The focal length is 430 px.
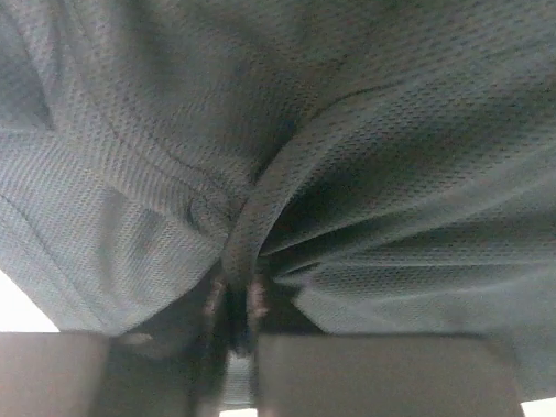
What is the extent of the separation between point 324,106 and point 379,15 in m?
0.021

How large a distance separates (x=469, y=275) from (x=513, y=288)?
0.081ft

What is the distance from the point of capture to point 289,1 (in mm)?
85

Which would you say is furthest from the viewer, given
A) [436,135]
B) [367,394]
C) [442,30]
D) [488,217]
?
[488,217]

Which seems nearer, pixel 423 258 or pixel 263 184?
pixel 263 184

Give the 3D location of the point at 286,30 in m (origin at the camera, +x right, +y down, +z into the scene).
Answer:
(0.002, -0.037, 0.089)

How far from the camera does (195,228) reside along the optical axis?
12.2cm

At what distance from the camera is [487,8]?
7.9cm

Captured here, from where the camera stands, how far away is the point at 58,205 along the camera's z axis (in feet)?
0.397

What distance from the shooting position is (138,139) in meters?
0.102

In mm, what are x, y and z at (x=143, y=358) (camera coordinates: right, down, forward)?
(-13, 15, 43)

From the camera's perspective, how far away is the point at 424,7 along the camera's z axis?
0.081 m

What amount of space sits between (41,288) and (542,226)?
166mm

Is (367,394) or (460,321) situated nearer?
(367,394)

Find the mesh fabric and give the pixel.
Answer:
(401, 105)

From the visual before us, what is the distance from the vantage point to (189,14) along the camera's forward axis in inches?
3.43

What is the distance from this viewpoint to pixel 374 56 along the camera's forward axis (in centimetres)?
8.8

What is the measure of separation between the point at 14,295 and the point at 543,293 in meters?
0.202
